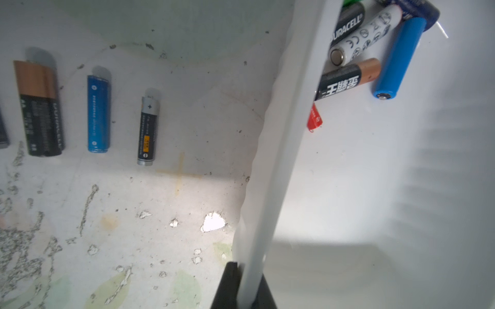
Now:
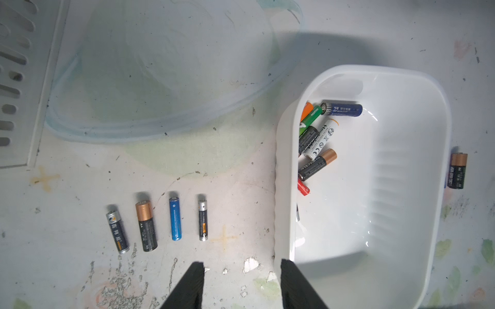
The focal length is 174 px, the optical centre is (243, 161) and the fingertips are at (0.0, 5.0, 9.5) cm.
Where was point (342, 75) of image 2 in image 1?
out of view
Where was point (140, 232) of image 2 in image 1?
[22, 117]
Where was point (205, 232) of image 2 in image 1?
[148, 152]
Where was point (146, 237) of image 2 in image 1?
[32, 128]
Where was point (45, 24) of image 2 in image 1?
out of view
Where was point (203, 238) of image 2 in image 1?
[142, 161]
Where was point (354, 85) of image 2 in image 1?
out of view
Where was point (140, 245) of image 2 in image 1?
[25, 142]
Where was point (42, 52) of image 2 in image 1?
out of view
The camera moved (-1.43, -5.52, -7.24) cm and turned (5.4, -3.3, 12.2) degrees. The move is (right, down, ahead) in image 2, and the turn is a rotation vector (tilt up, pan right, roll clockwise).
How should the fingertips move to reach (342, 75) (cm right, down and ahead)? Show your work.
Match in image 1: out of view, so can't triangulate
Depth ≈ 14.6 cm
Right of the camera ≈ 8.4 cm
Down from the camera ≈ -6.8 cm
Offset = (right, down, depth) − fingertips = (8.4, -6.8, 14.6) − (0.0, 5.0, 9.5) = (8.4, -11.8, 5.1) cm
Between the fingers? no
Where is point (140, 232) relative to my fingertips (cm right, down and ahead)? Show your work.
Match in image 1: (22, 117)
Lens distortion: small
Without the rotation = (22, 117) rotated by (-5.4, 3.3, -12.2) degrees = (45, 179)
Disparity in x = 45 − 140 = -95 px
Pixels from centre = 45 − 243 = -198 px
Depth = (focal length × move right − pixels from centre × move ahead) / disparity = (174 × (-1.43) − (-198) × (-7.24)) / (-95) = (-248.82 − 1433.52) / (-95) = -1682.34 / (-95) = 17.7 cm
Right of the camera ≈ -10.5 cm
Down from the camera ≈ 6.8 cm
Offset = (right, down, depth) − fingertips = (-10.5, 6.8, 17.7) − (0.0, 5.0, 9.5) = (-10.5, 1.8, 8.2) cm
Between the fingers? no
